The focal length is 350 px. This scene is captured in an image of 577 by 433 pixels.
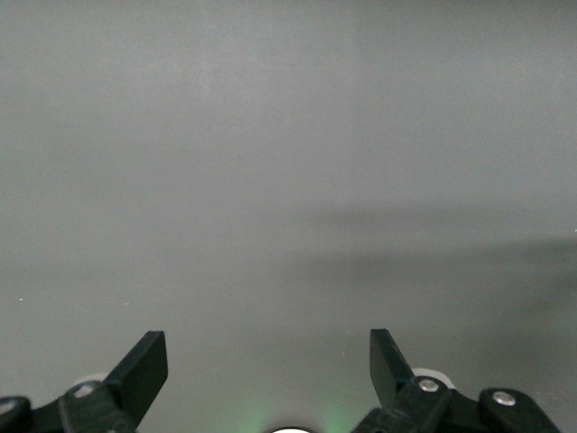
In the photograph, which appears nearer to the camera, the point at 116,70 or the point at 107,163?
the point at 116,70

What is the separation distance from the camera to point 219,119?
518mm

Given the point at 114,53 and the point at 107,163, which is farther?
the point at 107,163

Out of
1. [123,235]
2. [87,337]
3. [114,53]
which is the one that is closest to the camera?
[114,53]

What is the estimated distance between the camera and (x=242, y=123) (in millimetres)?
519

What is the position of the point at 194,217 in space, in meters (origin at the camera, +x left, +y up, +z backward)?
(0.155, 0.004, -0.559)

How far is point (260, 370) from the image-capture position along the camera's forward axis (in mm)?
631

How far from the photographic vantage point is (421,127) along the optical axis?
1.691 ft

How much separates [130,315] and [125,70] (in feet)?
1.309

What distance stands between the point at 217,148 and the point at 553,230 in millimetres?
544

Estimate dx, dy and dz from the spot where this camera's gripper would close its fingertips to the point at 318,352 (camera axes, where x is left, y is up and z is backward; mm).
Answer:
(-59, -172, -455)

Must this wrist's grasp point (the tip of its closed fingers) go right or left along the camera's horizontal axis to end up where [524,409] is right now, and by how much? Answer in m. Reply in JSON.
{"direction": "right", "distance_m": 0.073}

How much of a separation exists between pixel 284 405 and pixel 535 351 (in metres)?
0.459

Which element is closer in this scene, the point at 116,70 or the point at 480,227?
the point at 116,70

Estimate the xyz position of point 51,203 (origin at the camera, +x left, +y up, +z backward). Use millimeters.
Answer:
(385, 27, -557)

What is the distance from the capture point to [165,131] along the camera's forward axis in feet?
1.720

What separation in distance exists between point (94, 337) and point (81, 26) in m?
0.505

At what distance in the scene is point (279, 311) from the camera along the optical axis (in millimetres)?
600

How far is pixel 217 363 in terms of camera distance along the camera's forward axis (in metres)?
0.629

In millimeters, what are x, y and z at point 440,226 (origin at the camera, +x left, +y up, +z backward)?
(-237, -10, -555)

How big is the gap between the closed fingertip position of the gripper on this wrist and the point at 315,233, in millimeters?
402

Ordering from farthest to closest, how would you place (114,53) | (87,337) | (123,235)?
(87,337) > (123,235) > (114,53)

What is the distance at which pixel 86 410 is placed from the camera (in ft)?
0.321

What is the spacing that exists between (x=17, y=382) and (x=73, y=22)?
637 mm

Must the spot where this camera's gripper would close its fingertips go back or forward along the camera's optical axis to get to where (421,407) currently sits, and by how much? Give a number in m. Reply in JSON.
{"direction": "back", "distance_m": 0.068}

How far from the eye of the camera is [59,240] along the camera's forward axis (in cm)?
57.4

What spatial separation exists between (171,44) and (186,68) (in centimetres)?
3.6
